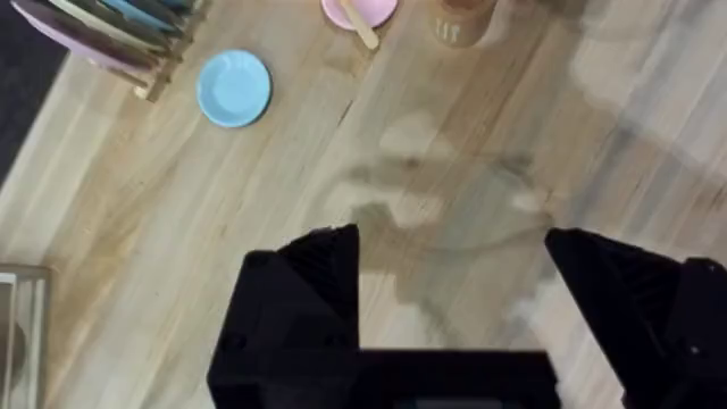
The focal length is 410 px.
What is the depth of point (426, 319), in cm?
40.0
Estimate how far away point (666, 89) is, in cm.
37.7
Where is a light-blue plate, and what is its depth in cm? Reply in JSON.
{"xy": [233, 84], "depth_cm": 43.0}
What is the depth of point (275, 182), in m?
0.43
